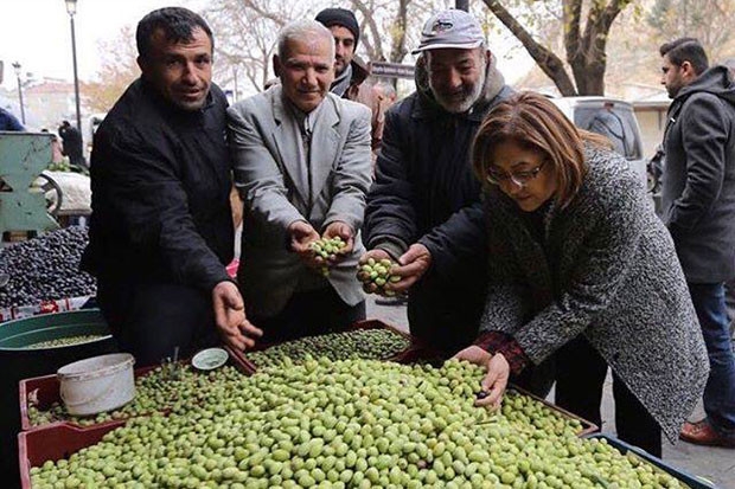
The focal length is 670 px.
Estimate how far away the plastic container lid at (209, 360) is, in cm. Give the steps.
Opposite edges: (191, 365), (228, 353)
Real size ≈ 14.2 cm
Apparent size = sqrt((228 - 191)^2 + (365 - 353)^2) = 39 px
Depth = focal length * real size / apparent size = 670 * 14.2 / 39 = 243.9 cm
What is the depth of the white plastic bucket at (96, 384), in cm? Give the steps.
Opposite edges: (59, 384), (135, 384)
Real size ≈ 23.7 cm
Apparent size = 135 - 59 = 76 px
Depth = focal length * real size / apparent size = 670 * 23.7 / 76 = 208.9 cm
